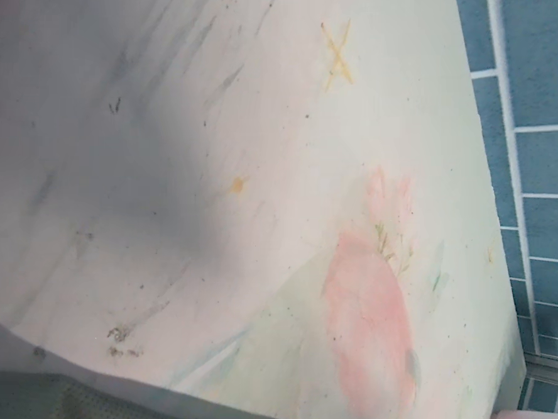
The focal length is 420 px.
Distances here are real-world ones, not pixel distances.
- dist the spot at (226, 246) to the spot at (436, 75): 0.194 m
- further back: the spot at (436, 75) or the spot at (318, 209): the spot at (436, 75)
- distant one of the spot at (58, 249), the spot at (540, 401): the spot at (540, 401)
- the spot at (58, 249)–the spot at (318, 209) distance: 0.118 m
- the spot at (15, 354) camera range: 0.082 m
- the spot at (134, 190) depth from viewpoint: 0.108 m
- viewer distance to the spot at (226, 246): 0.140 m
